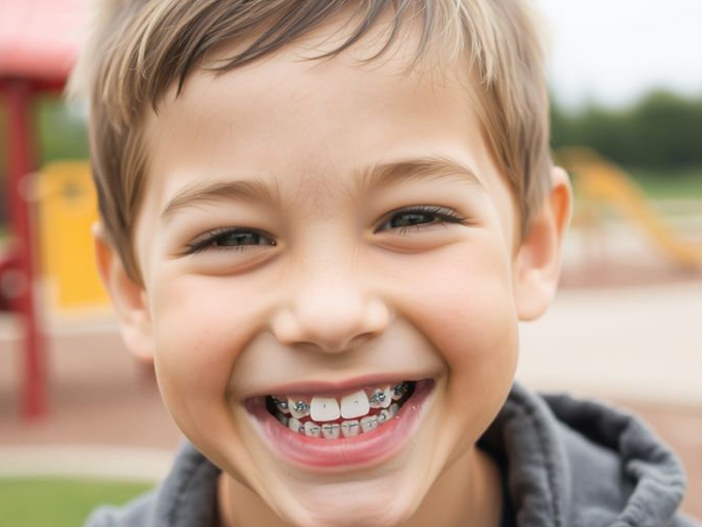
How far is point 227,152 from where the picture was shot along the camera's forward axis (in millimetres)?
1330

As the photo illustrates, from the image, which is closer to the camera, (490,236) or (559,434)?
(490,236)

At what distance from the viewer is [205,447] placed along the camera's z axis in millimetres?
1452

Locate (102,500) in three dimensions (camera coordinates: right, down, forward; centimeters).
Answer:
(-119, 114, 473)

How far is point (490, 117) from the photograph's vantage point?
4.85ft

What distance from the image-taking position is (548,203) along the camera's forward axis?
1.74 metres

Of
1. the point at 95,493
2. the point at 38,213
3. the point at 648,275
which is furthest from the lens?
the point at 648,275

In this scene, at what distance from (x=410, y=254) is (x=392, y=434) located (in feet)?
0.83

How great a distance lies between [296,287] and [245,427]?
0.80ft

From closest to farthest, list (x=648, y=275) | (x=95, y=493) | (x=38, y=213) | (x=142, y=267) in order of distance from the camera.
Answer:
(x=142, y=267), (x=95, y=493), (x=38, y=213), (x=648, y=275)

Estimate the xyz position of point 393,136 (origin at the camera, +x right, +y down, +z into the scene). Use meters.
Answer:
(0.06, -0.17, 1.32)

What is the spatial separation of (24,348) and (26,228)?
0.87 m

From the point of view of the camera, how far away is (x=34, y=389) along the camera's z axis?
6836 millimetres

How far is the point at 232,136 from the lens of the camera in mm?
1324

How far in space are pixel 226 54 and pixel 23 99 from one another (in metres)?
5.85

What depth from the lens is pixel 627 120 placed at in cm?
4294

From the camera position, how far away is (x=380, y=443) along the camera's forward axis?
136 centimetres

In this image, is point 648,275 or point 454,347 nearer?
point 454,347

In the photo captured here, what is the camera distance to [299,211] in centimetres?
131

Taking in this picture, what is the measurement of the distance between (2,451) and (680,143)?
4185 centimetres

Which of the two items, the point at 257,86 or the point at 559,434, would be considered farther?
the point at 559,434

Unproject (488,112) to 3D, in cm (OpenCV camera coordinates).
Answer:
(21, -23, 147)

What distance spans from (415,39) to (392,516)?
0.65m
